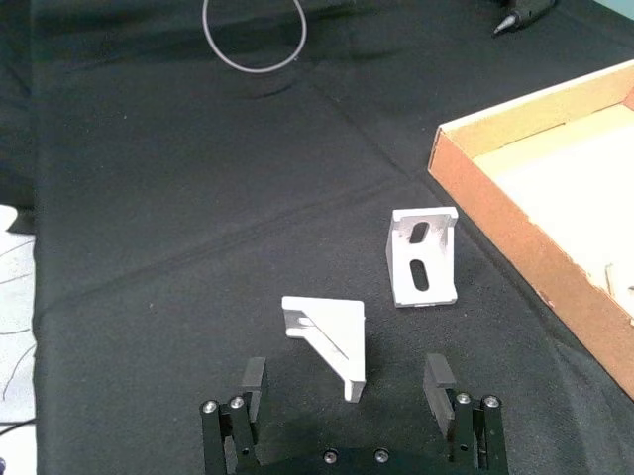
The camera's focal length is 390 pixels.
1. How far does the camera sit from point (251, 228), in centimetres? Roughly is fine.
26 cm
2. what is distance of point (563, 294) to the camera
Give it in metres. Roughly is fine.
0.21 m
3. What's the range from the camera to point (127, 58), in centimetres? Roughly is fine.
38 cm
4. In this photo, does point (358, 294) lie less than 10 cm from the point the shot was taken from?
No
